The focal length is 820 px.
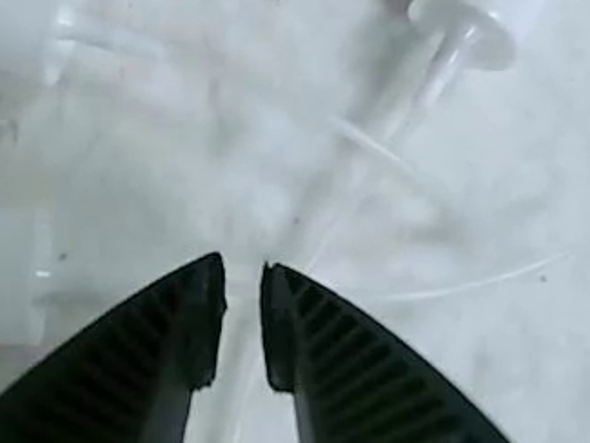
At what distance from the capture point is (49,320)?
14.7 centimetres

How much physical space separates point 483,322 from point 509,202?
0.025m

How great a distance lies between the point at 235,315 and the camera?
15.4 cm

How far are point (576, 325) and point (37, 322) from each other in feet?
0.342

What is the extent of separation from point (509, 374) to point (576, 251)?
3.0 cm

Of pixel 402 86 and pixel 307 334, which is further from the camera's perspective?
pixel 402 86

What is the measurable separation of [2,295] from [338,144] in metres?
0.069

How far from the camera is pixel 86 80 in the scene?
148 mm

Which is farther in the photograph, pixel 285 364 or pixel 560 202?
pixel 560 202

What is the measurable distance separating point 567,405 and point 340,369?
76 mm

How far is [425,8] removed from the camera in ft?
0.503

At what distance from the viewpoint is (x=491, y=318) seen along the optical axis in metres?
0.165

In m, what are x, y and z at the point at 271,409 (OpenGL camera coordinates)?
(-0.004, -0.035, -0.154)

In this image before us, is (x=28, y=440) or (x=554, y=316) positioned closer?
(x=28, y=440)

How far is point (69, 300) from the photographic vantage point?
0.150 metres

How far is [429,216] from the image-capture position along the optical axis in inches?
6.53

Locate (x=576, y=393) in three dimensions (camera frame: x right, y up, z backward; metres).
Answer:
(0.055, -0.033, -0.165)

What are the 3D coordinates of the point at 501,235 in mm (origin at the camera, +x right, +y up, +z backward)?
(42, -3, -168)

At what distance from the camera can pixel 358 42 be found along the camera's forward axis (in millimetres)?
167

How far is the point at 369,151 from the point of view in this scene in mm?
164

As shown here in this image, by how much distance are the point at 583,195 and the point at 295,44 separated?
0.068 m
